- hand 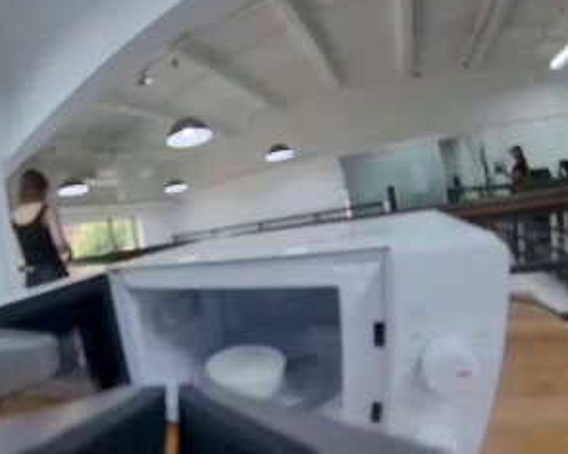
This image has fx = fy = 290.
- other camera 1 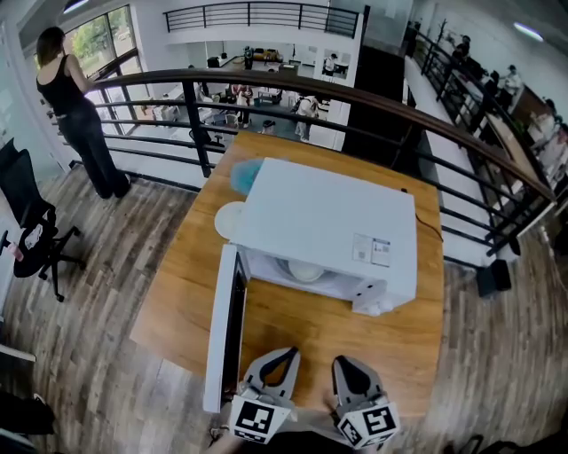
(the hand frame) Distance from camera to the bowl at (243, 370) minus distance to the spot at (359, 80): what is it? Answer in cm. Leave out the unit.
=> -475.8
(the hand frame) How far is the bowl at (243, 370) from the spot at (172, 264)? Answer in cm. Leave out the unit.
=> 15.9
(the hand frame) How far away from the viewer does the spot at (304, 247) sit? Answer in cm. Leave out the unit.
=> 28.8
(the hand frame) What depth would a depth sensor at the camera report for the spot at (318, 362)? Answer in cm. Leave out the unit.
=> 45.0
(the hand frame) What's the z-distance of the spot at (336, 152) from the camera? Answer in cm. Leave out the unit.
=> 533.4
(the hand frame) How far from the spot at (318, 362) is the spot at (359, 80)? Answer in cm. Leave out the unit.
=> 556.0
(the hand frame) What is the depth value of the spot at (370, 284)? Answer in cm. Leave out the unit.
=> 24.5
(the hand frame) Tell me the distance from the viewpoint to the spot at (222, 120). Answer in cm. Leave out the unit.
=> 542.0
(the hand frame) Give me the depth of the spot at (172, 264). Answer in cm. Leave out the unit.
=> 31.1
